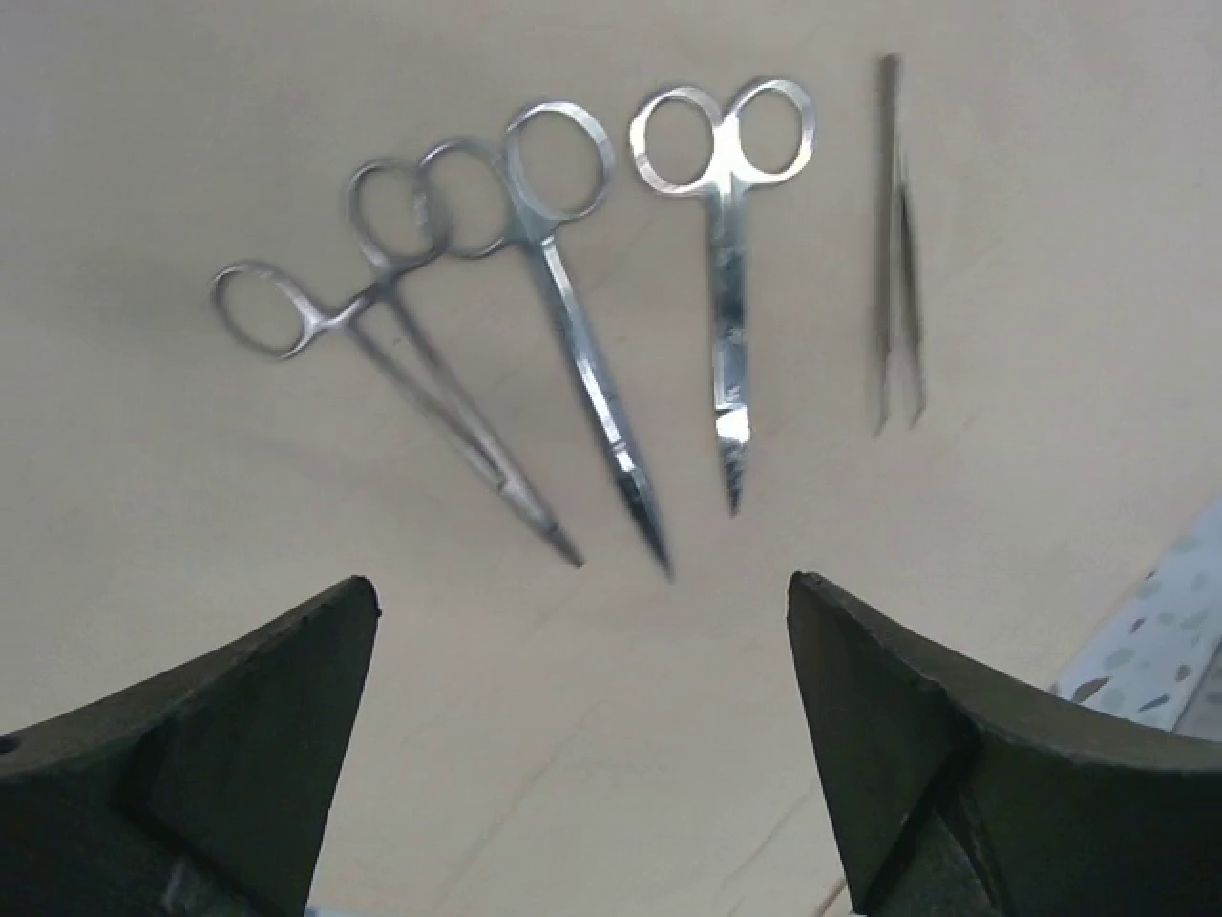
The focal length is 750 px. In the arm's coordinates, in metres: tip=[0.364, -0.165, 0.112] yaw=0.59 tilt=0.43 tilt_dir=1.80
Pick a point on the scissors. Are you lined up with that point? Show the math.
Scissors: pixel (732, 176)
Where the gripper would land: (544, 416)
Error right in the image: about 0.057 m
Error up in the image: about 0.070 m
Image right, in the arm's axes = (cos(yaw), sin(yaw)) = (cos(0.59), sin(0.59)) = (0.831, 0.556)
Image up, in the arm's axes = (-sin(yaw), cos(yaw)) = (-0.556, 0.831)
Move = error right * image right + error up * image up = 0.057 * (0.831, 0.556) + 0.070 * (-0.556, 0.831) = (0.008, 0.090) m
Target = tip + move = (0.364, -0.165) + (0.008, 0.090) = (0.372, -0.075) m
Distance to move = sqrt(0.008^2 + 0.090^2) = 0.090 m
Lined up (within 0.02 m)? 0.090 >= 0.02, so no
